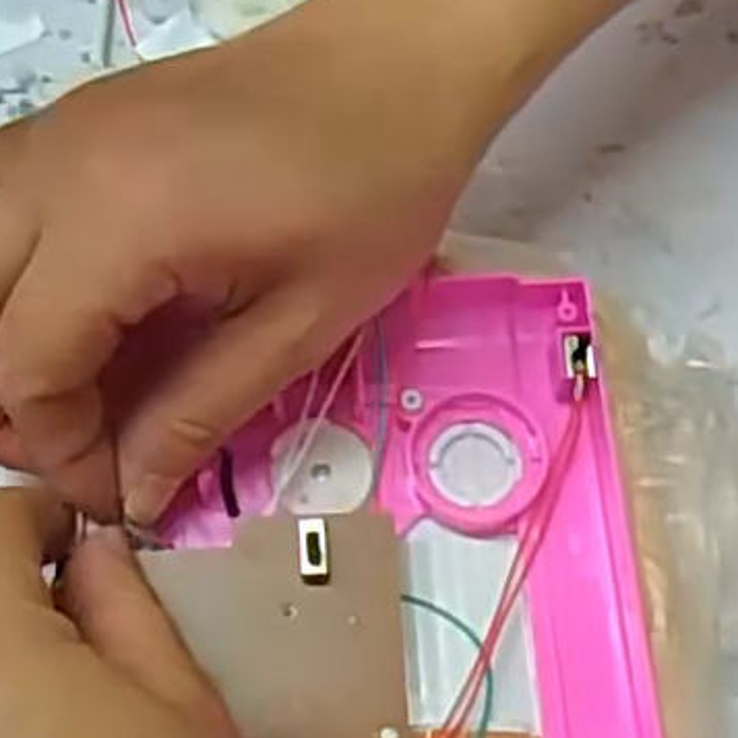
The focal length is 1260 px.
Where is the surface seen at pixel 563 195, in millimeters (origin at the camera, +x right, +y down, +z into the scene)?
(55, -49, 358)

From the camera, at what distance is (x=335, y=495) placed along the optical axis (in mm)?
289

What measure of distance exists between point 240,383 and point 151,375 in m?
0.020

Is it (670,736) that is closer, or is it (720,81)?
(670,736)

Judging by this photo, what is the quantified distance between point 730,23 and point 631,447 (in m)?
0.164

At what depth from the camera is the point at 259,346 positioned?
0.251 m

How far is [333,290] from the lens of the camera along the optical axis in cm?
24.7

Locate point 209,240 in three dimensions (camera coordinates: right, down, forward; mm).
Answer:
(-29, -24, 230)

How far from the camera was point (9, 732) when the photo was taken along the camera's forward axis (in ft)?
0.587

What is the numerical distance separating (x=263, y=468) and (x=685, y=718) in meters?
0.103

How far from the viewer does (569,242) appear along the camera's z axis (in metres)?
0.351

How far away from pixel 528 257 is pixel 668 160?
0.054 meters

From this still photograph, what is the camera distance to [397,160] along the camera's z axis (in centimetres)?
24.6

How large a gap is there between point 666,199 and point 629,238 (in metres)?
0.018

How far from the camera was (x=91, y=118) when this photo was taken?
23.7 cm

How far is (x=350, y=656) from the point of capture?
263 mm

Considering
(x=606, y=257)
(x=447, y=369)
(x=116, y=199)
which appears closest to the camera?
(x=116, y=199)

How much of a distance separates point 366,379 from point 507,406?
3.3 cm

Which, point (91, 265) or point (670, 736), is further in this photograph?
point (670, 736)

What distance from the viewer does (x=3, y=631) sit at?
0.624 feet

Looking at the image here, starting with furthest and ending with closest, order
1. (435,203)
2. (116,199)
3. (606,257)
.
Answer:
1. (606,257)
2. (435,203)
3. (116,199)

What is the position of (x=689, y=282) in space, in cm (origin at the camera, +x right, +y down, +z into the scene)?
(8.7, -2.4, 34.7)
